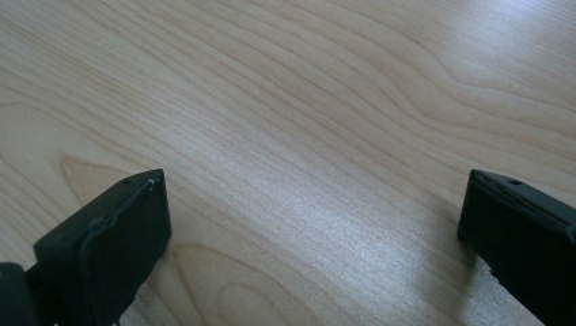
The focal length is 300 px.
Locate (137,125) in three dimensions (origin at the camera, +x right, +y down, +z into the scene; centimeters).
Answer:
(-5.9, -1.5, 11.6)

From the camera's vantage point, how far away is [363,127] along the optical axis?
115 mm

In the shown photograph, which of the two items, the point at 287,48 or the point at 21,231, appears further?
the point at 287,48

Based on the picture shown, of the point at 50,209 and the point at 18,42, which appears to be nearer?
the point at 50,209

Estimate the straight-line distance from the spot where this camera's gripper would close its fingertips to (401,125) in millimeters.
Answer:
42

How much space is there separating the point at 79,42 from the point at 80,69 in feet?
0.06

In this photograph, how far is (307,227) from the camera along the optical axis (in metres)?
0.10

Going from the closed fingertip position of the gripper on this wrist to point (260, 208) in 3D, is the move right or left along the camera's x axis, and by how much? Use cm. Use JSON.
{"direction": "left", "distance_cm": 1.8}

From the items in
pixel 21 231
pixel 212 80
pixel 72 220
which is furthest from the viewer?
pixel 212 80

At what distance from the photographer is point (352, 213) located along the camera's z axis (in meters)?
0.10

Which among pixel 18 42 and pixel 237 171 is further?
pixel 18 42

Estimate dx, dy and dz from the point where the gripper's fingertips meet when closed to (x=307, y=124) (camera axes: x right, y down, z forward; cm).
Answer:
(-0.1, -2.2, 0.3)

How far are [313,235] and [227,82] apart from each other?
73 millimetres

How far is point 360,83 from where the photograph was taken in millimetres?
125

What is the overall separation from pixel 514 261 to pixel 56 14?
20.8cm

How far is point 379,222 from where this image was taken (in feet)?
0.32

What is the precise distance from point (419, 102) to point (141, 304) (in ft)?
0.40

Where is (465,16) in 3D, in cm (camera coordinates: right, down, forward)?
(8.7, -7.1, 14.4)

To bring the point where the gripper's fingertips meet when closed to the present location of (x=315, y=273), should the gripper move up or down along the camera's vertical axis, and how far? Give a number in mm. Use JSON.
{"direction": "down", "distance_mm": 28}

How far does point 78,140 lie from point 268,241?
84 mm

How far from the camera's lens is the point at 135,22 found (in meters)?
0.14

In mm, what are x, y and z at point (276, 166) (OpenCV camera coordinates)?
(-4, 1, 108)

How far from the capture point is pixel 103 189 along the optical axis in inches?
4.03

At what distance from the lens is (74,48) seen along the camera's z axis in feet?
0.44

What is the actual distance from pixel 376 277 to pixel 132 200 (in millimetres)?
72

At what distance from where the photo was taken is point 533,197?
0.07 m

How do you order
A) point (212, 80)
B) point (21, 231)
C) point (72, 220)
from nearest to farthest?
point (72, 220)
point (21, 231)
point (212, 80)
